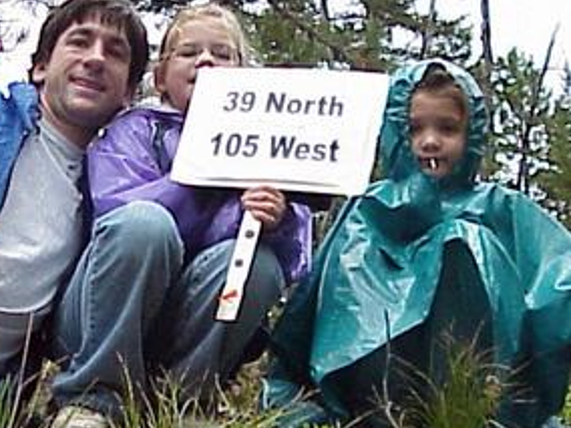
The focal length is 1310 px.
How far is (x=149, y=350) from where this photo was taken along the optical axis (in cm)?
344

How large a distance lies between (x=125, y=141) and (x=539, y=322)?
3.96ft

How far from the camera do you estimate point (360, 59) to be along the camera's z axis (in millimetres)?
5284

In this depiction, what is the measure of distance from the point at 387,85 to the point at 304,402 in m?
0.89

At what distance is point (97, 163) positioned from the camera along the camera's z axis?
3.55 m

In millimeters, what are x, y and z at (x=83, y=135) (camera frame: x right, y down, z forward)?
(-570, -222, 3677)

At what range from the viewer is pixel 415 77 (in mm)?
3752

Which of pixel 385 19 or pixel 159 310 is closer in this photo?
pixel 159 310

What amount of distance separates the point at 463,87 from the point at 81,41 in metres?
1.07

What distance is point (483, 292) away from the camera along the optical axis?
3367 millimetres

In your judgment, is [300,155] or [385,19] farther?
[385,19]

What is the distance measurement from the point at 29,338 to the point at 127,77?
0.89 m

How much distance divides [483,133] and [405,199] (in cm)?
32

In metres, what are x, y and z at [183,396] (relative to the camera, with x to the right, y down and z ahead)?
(-0.26, 0.46, 3.30)

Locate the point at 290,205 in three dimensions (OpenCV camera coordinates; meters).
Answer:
(0.01, -0.02, 3.52)

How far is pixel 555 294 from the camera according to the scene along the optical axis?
3.46 m

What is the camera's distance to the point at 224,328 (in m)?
3.35

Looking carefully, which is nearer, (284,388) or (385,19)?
(284,388)

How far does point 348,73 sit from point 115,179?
0.70 metres

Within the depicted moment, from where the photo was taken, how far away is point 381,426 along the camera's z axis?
3.35 m

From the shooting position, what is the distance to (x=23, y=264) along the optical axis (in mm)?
3378
